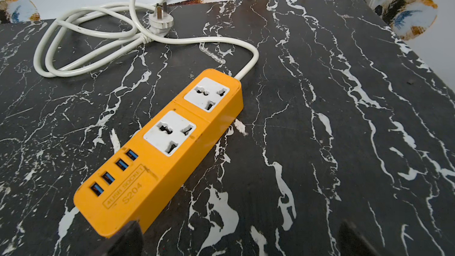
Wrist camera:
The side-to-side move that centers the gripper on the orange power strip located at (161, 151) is 65 mm left.
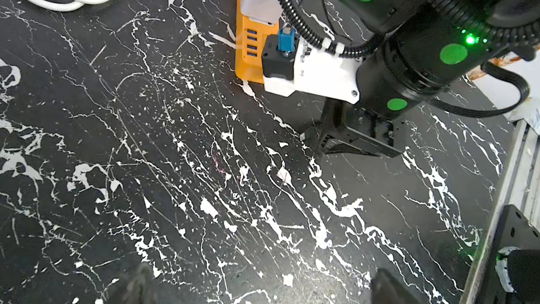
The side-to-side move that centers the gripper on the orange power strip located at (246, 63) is 20 mm left.
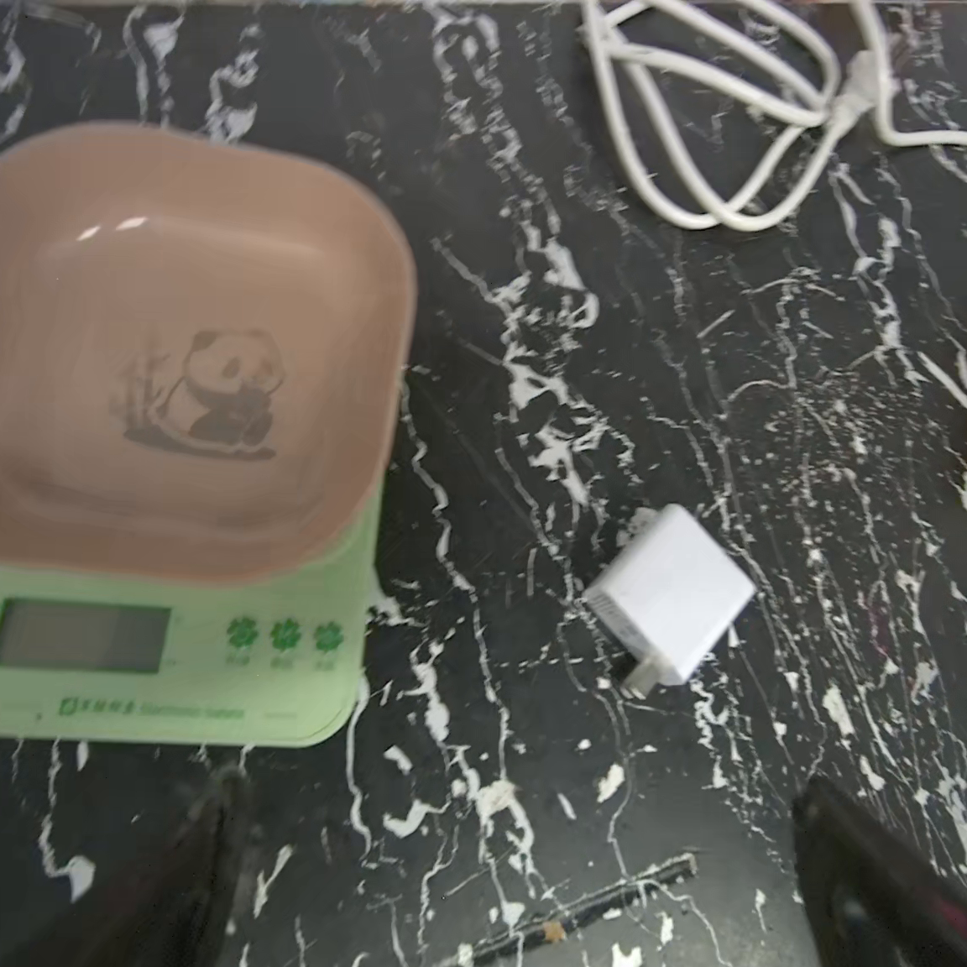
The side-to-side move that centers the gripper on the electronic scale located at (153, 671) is 126 mm left.
